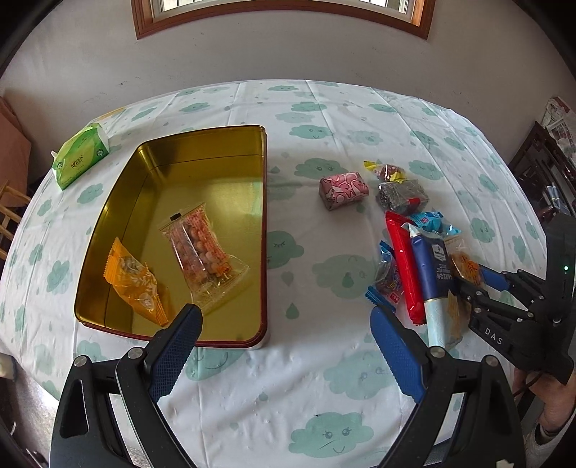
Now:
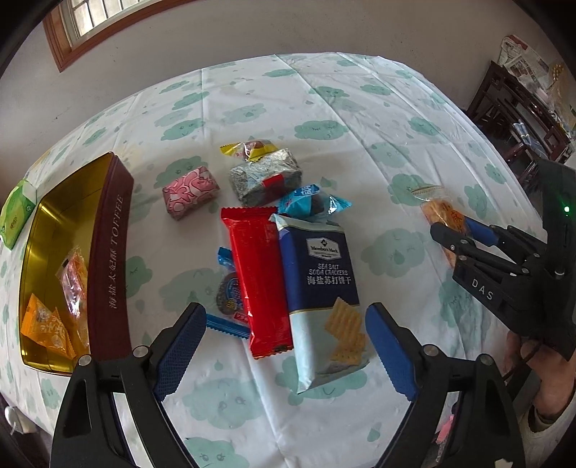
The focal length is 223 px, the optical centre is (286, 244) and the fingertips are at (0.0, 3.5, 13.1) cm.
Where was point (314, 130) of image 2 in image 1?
[422, 169]
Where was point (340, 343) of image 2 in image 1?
[453, 322]
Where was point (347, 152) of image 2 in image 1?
[444, 193]
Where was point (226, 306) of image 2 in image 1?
[387, 286]
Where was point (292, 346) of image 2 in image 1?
[426, 323]
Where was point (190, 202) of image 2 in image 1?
[349, 198]
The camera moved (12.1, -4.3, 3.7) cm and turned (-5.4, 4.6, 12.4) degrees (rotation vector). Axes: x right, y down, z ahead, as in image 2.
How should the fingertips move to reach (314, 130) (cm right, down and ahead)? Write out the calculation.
In image 1: (422, 169)
Lens distortion: too large to triangulate
Depth ≈ 25.1 cm
Right of the camera ≈ 3.5 cm
Down from the camera ≈ -14.3 cm
Offset = (right, down, depth) − fingertips = (3.5, -14.3, 25.1) − (0.0, 3.5, 13.1) = (3.5, -17.8, 12.0) cm
Between the fingers? no
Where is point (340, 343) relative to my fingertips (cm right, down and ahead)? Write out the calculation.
In image 1: (453, 322)
Lens distortion: too large to triangulate
Depth ≈ 12.4 cm
Right of the camera ≈ 3.3 cm
Down from the camera ≈ 6.0 cm
Offset = (right, down, depth) − fingertips = (3.3, 6.0, 12.4) − (0.0, 3.5, 13.1) = (3.3, 2.5, -0.7) cm
Between the fingers? no
